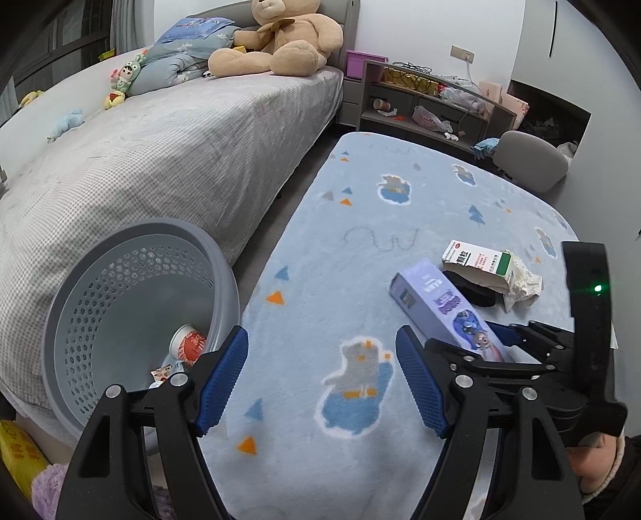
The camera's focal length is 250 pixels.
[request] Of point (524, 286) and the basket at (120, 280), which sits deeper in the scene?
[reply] The basket at (120, 280)
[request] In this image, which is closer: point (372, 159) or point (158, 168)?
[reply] Point (158, 168)
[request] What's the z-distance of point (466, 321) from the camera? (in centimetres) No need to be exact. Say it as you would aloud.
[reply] Nineteen centimetres
